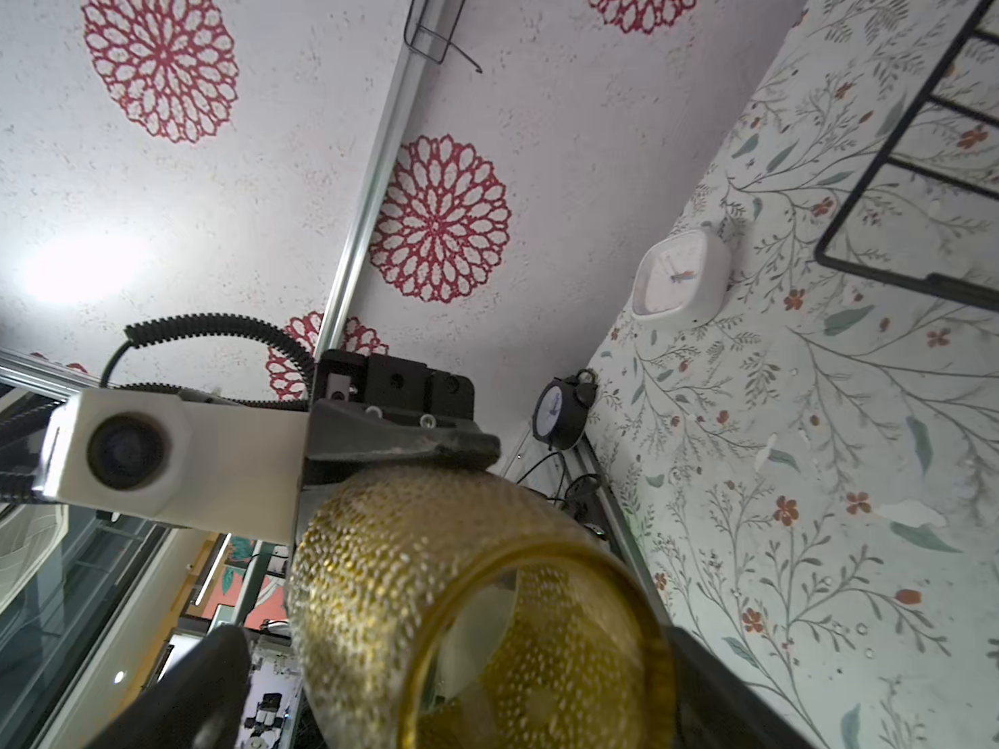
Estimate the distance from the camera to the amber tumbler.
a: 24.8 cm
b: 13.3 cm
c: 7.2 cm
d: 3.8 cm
c
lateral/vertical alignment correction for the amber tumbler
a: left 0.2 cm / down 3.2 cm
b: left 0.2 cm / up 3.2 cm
b
